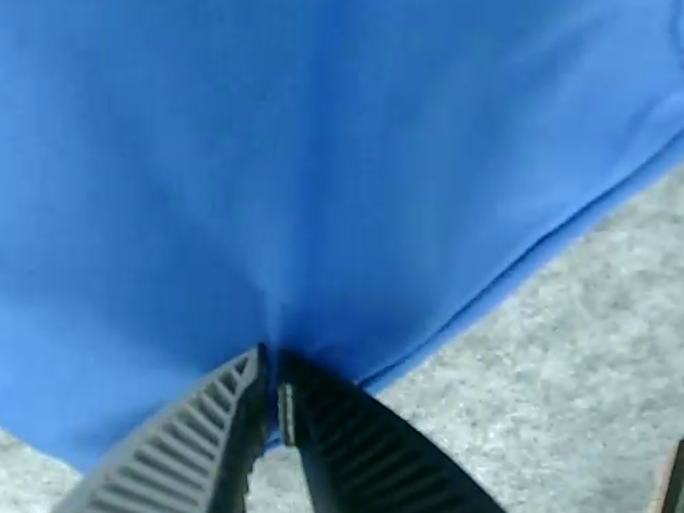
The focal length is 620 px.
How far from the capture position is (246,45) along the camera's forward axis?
10.5 cm

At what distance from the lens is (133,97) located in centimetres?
11.1

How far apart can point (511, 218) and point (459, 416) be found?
2.75 inches

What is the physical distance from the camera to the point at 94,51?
0.108m

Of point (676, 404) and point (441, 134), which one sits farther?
point (676, 404)

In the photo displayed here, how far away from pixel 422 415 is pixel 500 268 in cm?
5.9

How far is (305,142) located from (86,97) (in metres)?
0.041

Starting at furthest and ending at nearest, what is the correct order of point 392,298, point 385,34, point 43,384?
point 43,384 > point 392,298 > point 385,34

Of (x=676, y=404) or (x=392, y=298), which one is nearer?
(x=392, y=298)

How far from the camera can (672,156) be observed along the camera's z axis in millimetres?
121

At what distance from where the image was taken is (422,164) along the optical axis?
11.6 centimetres

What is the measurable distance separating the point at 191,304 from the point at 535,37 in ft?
0.278

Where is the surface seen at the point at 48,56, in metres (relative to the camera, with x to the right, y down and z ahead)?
(-0.052, -0.036, 0.109)

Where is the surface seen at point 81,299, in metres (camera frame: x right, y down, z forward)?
(-0.057, 0.009, 0.134)

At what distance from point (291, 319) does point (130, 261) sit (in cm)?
3.6

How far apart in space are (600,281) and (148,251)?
10.0 cm

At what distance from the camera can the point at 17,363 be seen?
0.485 feet

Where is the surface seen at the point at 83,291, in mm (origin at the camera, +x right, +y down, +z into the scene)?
(-56, 8, 132)

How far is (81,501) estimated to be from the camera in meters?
0.084

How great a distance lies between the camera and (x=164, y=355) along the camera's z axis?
5.50 inches

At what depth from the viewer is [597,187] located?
0.119 m

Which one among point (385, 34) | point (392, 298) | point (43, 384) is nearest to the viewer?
point (385, 34)

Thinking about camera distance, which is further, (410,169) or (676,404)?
(676,404)
